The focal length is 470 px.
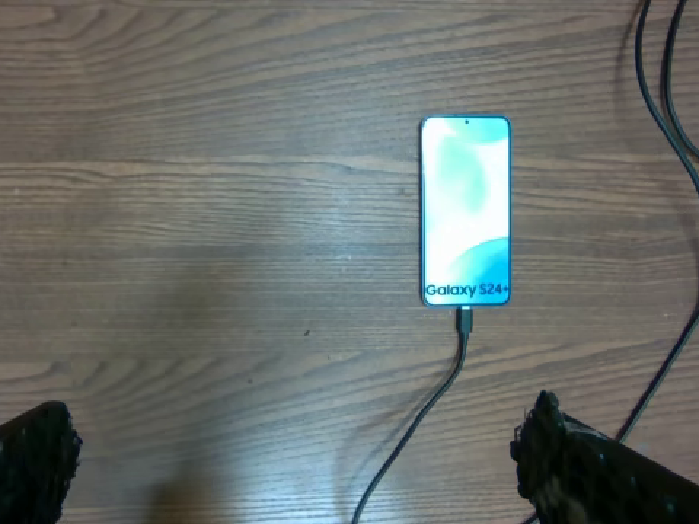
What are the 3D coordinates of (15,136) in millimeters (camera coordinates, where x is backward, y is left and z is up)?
(-351, 266, 100)

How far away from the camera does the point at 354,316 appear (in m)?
0.40

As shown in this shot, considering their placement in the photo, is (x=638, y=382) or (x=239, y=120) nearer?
(x=239, y=120)

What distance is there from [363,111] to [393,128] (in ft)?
0.10

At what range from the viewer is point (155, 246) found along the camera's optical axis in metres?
0.37

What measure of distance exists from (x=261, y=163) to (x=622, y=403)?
0.38 meters

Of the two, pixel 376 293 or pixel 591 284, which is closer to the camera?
pixel 376 293

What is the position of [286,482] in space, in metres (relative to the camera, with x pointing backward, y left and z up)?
(-0.395, 0.054, -0.186)

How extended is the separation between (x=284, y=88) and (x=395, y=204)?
0.13 m

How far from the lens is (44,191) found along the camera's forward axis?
35.6 cm

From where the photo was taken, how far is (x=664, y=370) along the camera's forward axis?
17.51 inches

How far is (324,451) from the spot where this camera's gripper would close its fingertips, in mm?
330

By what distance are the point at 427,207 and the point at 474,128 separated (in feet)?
0.25

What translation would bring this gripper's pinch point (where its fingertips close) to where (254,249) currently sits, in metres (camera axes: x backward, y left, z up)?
(-0.290, 0.069, 0.044)

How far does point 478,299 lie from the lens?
0.41 metres

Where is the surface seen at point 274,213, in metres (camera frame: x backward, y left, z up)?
(-0.386, 0.062, 0.040)

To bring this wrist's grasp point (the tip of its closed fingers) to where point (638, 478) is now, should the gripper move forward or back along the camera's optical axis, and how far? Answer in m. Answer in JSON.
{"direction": "back", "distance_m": 0.024}

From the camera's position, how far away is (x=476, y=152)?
1.326 feet

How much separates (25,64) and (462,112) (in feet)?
1.17

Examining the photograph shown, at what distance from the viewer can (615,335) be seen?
0.44m

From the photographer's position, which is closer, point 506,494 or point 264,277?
point 264,277

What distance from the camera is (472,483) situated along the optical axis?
1.382ft

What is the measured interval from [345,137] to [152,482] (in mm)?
328

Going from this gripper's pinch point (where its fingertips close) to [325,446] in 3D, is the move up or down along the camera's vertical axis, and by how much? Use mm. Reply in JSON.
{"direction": "down", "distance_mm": 122}

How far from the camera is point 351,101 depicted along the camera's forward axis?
1.292ft
